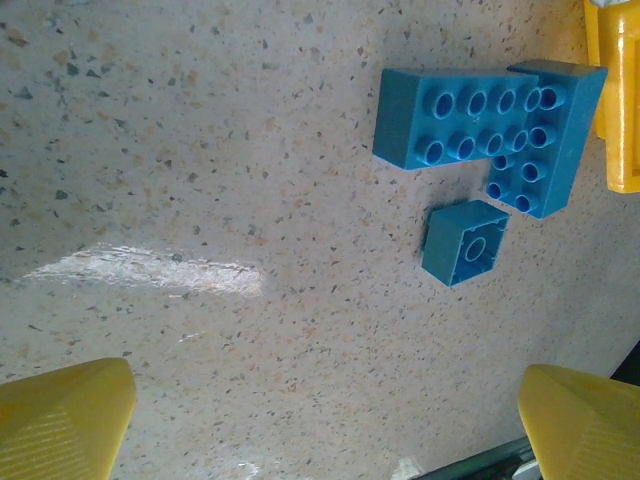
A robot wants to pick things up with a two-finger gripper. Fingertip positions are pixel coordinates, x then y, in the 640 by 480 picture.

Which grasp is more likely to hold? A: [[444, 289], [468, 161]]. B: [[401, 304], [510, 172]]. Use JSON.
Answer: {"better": "A", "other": "blocked"}

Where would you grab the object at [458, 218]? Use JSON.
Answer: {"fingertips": [[430, 287], [471, 172]]}

